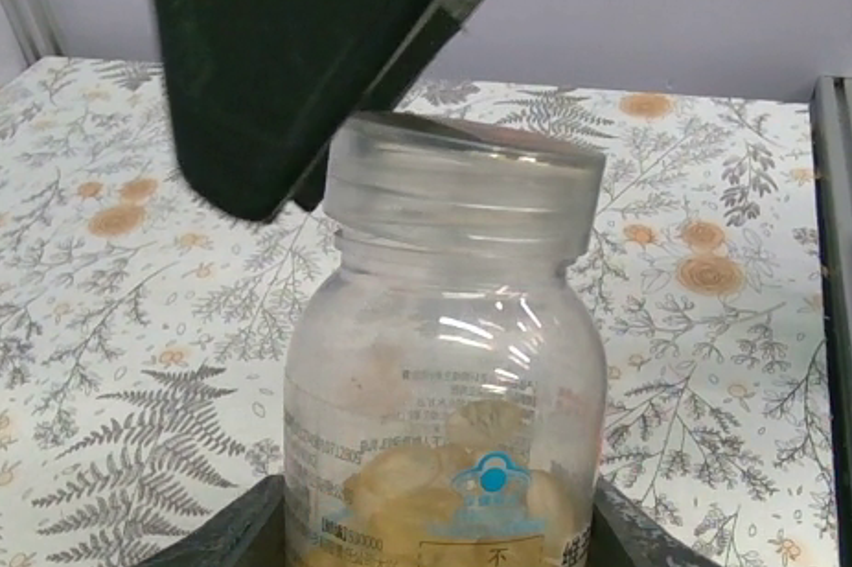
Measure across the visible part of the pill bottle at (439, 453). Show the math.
Real size ≈ 4.5 cm
Edge pixels: (286, 437), (595, 470)
Apparent size = √((595 - 286)² + (470 - 437)²) = 311 px
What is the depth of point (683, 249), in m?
0.49
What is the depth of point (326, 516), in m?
0.11
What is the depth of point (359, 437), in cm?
10.6
